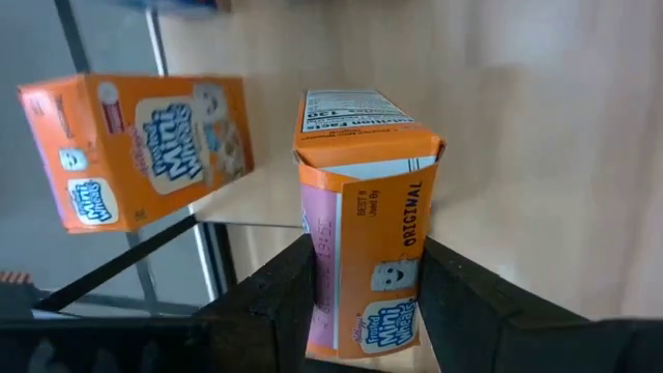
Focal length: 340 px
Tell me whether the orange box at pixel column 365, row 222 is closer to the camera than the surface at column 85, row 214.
Yep
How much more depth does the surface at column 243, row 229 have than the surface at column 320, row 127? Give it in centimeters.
Roughly 24.0 centimetres.
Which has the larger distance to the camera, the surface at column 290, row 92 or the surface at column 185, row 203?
The more distant is the surface at column 290, row 92.
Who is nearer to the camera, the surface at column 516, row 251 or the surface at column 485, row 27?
Should be the surface at column 485, row 27.
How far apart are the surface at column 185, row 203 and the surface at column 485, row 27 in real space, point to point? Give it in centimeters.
roughly 23.2 centimetres
